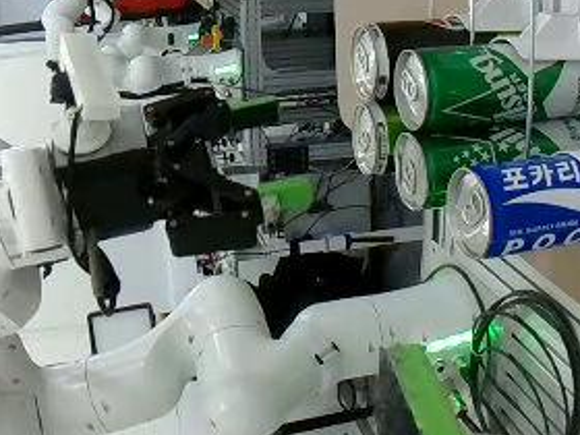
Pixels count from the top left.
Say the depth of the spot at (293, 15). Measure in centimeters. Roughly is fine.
280
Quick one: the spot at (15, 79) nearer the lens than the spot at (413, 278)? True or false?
False
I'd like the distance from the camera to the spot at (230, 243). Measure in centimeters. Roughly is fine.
51
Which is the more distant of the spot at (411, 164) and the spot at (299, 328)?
spot at (299, 328)
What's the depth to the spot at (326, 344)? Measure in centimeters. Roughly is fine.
97
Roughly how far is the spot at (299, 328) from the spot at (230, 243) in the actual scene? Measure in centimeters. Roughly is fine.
50
